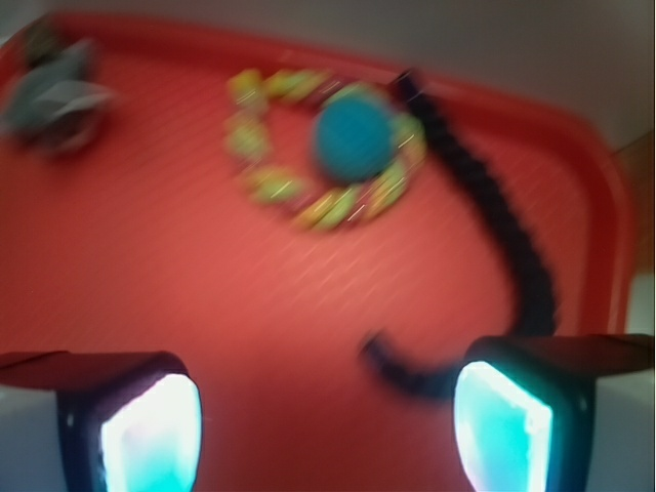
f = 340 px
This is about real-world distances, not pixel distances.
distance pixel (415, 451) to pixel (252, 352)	100 millimeters.
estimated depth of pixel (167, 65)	202 millimeters.
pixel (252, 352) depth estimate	177 millimeters.
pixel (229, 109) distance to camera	199 millimeters.
